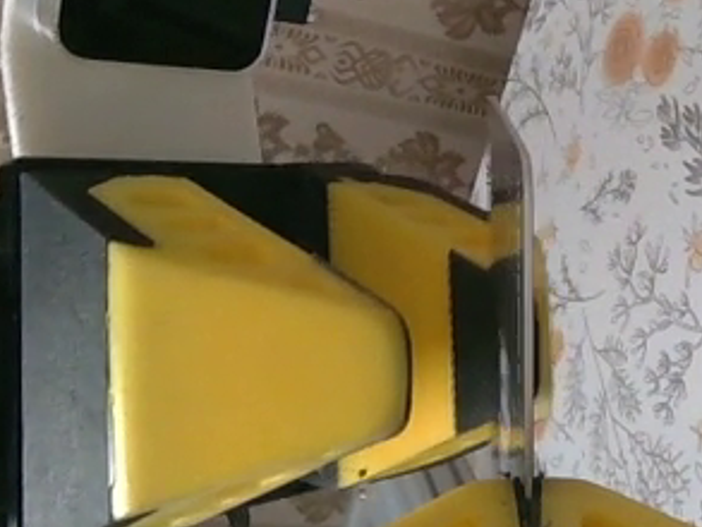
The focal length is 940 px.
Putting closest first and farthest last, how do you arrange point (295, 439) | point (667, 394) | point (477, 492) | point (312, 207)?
point (477, 492)
point (295, 439)
point (312, 207)
point (667, 394)

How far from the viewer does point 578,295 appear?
0.481 meters

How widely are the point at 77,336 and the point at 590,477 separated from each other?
35.8cm

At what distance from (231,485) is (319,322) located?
0.075 feet

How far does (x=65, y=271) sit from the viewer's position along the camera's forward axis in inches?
5.37

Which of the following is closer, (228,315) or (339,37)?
(228,315)

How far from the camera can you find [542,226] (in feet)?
1.757

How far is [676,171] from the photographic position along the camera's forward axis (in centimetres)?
40.8

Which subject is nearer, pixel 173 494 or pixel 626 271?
pixel 173 494

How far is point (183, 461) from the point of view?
12.3 centimetres

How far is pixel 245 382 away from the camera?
12.1cm

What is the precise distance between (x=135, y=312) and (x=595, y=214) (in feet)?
1.266

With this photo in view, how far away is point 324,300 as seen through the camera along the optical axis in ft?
0.391

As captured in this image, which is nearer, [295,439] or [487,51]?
[295,439]

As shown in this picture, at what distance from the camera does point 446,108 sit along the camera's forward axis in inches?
27.17

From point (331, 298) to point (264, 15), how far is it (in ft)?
0.304

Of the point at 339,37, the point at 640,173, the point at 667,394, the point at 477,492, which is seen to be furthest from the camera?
the point at 339,37

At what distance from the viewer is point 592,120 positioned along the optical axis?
19.41 inches

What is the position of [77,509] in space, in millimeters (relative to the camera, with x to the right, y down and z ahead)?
(-35, 32, 136)

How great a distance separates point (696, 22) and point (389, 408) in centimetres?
35.2

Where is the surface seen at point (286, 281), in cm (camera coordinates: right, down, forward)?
(-0.8, 0.2, 12.2)

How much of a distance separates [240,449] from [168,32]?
95mm

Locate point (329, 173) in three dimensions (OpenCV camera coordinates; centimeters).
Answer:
(-0.4, -1.8, 18.6)
